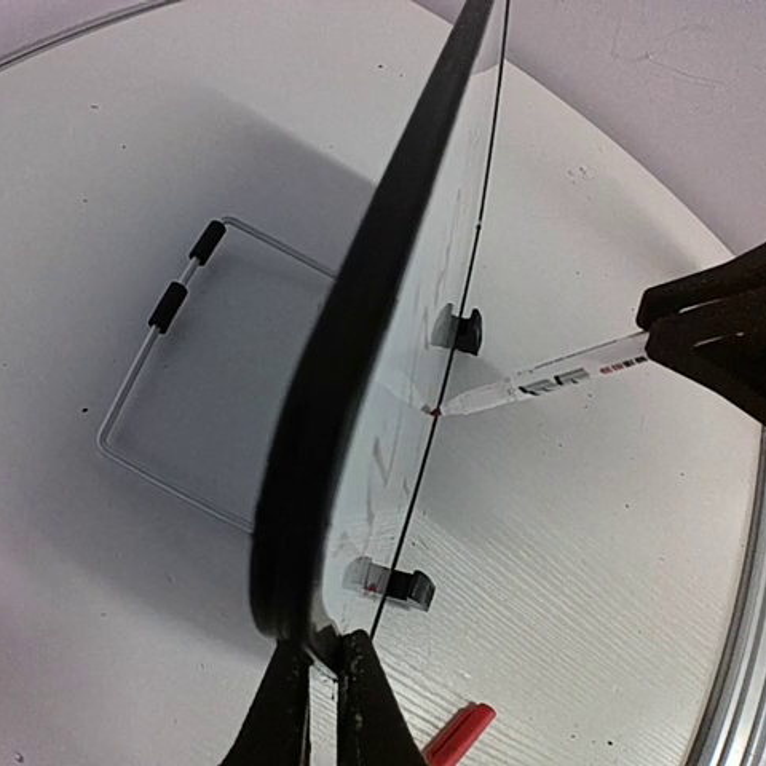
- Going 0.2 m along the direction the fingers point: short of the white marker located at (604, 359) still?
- nope
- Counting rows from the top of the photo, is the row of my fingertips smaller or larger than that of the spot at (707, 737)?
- smaller
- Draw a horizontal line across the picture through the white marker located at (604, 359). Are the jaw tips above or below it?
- below
